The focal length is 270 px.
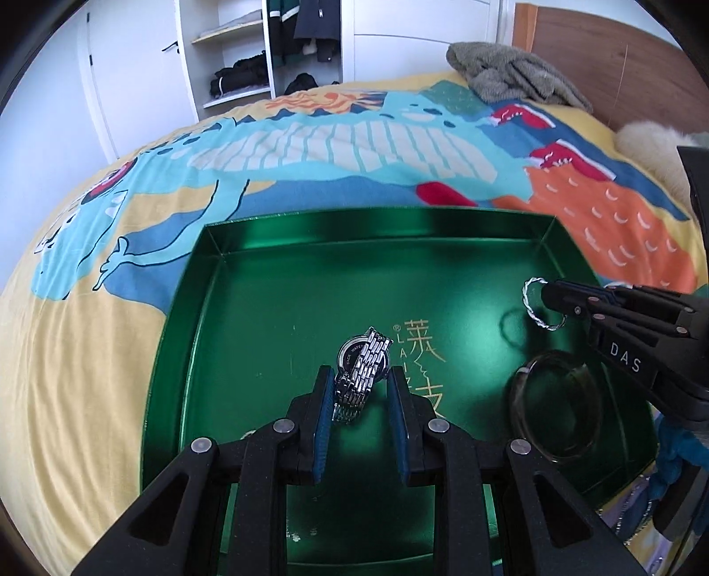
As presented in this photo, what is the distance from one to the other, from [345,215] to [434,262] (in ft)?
0.244

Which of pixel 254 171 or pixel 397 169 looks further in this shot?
pixel 254 171

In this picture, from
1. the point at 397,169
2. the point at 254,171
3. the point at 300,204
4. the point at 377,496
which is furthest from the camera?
the point at 254,171

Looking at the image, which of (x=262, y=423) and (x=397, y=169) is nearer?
(x=262, y=423)

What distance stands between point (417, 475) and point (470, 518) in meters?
0.023

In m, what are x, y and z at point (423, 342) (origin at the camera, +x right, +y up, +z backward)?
(0.038, -0.024, -0.162)

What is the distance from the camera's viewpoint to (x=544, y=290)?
0.525ft

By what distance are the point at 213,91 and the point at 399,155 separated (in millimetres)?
1360

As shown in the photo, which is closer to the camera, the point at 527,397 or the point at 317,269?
the point at 527,397

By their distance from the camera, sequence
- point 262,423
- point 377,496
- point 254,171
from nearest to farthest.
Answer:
1. point 377,496
2. point 262,423
3. point 254,171

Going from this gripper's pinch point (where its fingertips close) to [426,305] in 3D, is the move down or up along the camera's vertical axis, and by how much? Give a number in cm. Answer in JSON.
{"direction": "up", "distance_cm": 3.2}

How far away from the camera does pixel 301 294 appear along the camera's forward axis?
0.182 m

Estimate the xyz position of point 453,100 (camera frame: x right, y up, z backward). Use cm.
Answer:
(22.2, 47.9, -49.2)

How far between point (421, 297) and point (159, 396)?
0.174m

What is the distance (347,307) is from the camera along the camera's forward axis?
0.177 meters

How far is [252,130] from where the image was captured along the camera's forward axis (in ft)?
1.297

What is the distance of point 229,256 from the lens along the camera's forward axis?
202 millimetres

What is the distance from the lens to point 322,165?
0.275 meters

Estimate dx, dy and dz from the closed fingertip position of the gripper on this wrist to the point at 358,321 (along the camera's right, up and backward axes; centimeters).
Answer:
(-0.1, 2.3, -4.0)

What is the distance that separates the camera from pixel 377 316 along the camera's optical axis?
0.173 m

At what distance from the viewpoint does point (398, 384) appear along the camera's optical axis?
98 millimetres

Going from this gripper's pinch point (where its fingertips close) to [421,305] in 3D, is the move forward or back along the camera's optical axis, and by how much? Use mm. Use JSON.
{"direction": "forward", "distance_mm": 47}

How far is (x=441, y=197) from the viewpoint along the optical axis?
0.234m

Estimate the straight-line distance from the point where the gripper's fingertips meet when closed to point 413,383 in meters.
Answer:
0.036

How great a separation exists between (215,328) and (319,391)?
0.109m

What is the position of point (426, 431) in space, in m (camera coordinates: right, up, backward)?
(0.020, -0.039, -0.074)
